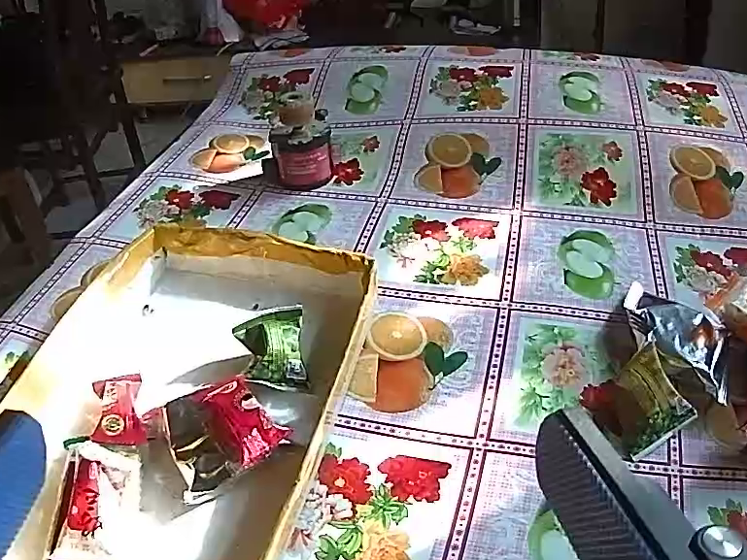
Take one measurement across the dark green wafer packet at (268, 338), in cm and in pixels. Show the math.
Real size ≈ 5.0 cm
Opposite edges: (266, 312), (273, 386)
Size in the image = √((273 − 266)² + (386 − 312)²) = 74 px
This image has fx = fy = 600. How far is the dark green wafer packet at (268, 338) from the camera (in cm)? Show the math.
Depth = focal length × real size ÷ size in the image = 600 × 5.0 ÷ 74 = 40.5 cm
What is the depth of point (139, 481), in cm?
32.1
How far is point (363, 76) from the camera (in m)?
0.682
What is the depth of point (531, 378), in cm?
35.1
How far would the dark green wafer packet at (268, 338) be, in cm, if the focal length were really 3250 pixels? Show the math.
Depth = focal length × real size ÷ size in the image = 3250 × 5.0 ÷ 74 = 219.6 cm
